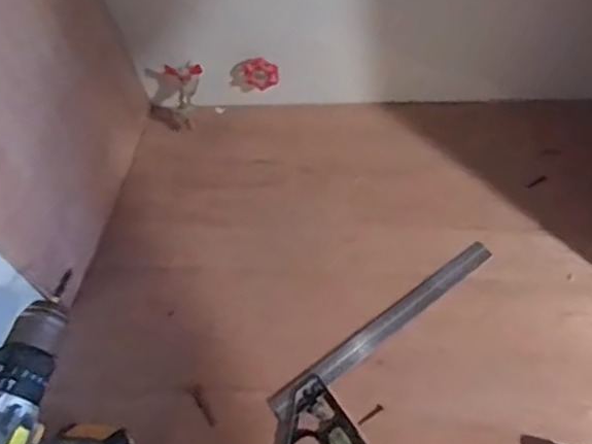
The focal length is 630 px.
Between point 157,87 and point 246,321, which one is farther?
point 157,87

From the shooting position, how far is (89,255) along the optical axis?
83.5 cm

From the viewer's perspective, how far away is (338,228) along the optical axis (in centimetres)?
79.0

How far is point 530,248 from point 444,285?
0.386 ft

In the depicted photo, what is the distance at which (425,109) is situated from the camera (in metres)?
0.858

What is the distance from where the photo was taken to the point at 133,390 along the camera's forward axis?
730mm

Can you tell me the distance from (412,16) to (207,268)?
404mm

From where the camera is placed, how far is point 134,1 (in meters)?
0.816

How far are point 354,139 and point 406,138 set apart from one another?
0.072m

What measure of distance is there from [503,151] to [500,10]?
0.622 ft

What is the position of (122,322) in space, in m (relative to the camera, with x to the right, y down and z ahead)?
(-0.194, 0.108, 0.768)

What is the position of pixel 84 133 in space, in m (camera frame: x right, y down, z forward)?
(-0.266, -0.118, 0.825)

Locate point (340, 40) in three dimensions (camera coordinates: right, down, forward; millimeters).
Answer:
(62, -249, 827)

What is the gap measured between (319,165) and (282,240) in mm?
118

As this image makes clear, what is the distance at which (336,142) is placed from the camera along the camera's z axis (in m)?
0.852

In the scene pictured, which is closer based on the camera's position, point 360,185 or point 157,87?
point 360,185

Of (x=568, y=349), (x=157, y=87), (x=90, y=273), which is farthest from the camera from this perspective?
(x=157, y=87)

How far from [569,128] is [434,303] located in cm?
28.7

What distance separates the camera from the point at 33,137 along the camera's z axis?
733mm

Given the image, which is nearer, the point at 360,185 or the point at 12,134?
the point at 12,134

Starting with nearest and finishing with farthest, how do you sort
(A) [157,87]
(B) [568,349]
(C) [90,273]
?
(B) [568,349], (C) [90,273], (A) [157,87]

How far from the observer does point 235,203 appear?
2.703 feet

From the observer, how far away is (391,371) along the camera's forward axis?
2.297 feet
